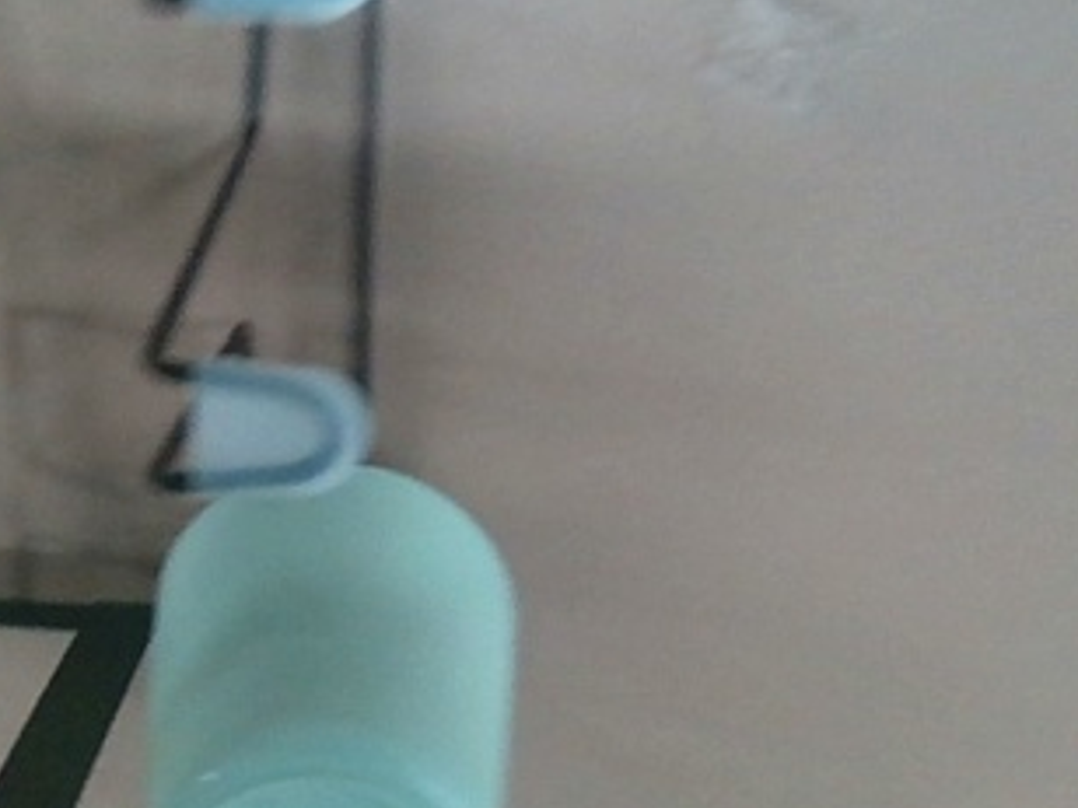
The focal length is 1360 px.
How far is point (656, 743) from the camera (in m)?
0.384
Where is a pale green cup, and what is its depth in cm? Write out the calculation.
Location: (334, 648)
Edges: (152, 730), (505, 743)
Size in pixels = √((505 − 152)² + (743 − 730)²) = 353 px
Real size ≈ 6.4 cm
Distance from the camera = focal length × real size ÷ size in pixels = 1360 × 6.4 ÷ 353 = 24.7 cm
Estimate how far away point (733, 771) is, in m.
0.387
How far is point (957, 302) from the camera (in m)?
0.335
